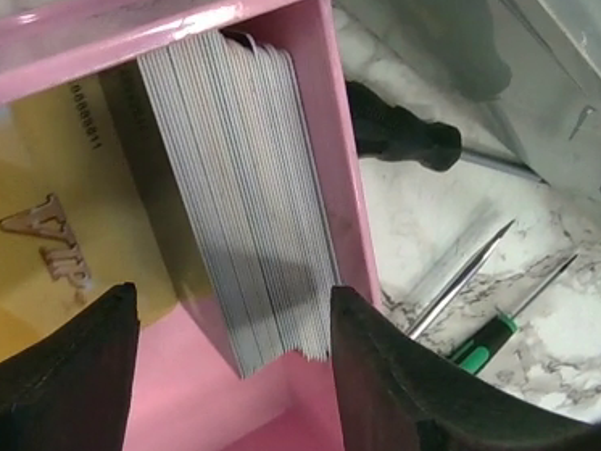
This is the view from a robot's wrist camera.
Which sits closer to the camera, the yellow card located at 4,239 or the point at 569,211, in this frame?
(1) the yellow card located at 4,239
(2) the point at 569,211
1
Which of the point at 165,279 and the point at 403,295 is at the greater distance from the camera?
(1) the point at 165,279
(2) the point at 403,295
2
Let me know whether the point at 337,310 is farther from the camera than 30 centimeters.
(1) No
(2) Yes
1
